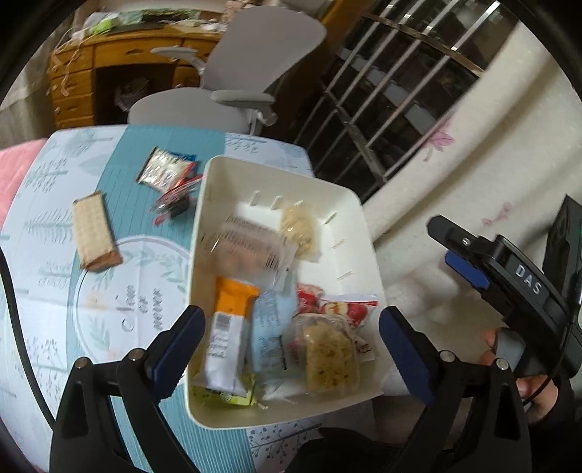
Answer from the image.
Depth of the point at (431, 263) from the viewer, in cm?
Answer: 26.7 centimeters
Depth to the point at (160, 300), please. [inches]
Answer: 9.5 inches
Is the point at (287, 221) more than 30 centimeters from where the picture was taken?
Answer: yes
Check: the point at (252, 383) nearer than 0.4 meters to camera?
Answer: yes
